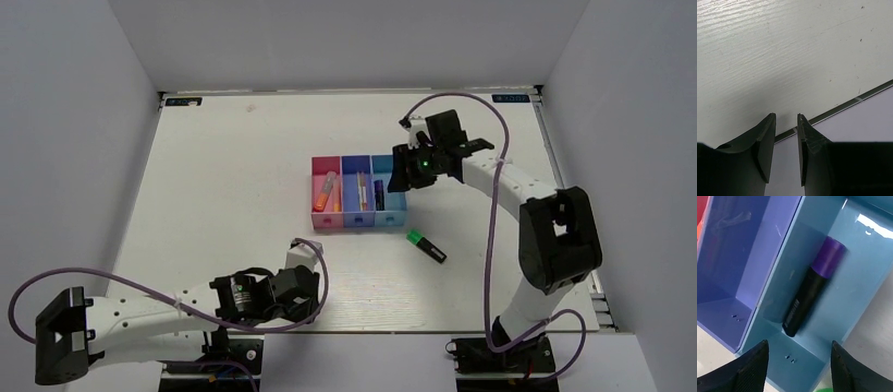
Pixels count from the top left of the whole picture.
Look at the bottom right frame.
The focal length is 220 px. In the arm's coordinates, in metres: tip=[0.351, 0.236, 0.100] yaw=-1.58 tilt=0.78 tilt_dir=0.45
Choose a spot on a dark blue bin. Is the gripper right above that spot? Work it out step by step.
Dark blue bin: pixel (737, 253)
Spot straight below the gripper: (834, 322)
Offset right in the image ≈ -0.103 m
Offset up in the image ≈ 0.071 m
Image right, in the arm's axes = (cos(yaw), sin(yaw)) = (cos(-1.58), sin(-1.58)) = (-0.009, -1.000)
Image up, in the arm's axes = (-sin(yaw), cos(yaw)) = (1.000, -0.009)
Move = offset right × image right + offset up × image up = -0.103 × (-0.009, -1.000) + 0.071 × (1.000, -0.009) = (0.072, 0.102) m
New position = tip + move = (0.351, 0.236) + (0.072, 0.102) = (0.423, 0.338) m
Distance to move = √(0.072² + 0.102²) = 0.125 m
Lined up (within 0.02 m)? 0.125 ≥ 0.02, so no
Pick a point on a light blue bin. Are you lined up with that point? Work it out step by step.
Light blue bin: pixel (874, 257)
Spot straight below the gripper: (834, 322)
Offset right in the image ≈ 0.036 m
Offset up in the image ≈ 0.065 m
Image right, in the arm's axes = (cos(yaw), sin(yaw)) = (cos(-1.58), sin(-1.58)) = (-0.009, -1.000)
Image up, in the arm's axes = (-sin(yaw), cos(yaw)) = (1.000, -0.009)
Move = offset right × image right + offset up × image up = 0.036 × (-0.009, -1.000) + 0.065 × (1.000, -0.009) = (0.065, -0.037) m
New position = tip + move = (0.351, 0.236) + (0.065, -0.037) = (0.416, 0.199) m
Distance to move = √(0.065² + (-0.037)²) = 0.075 m
Lined up (within 0.02 m)? 0.075 ≥ 0.02, so no
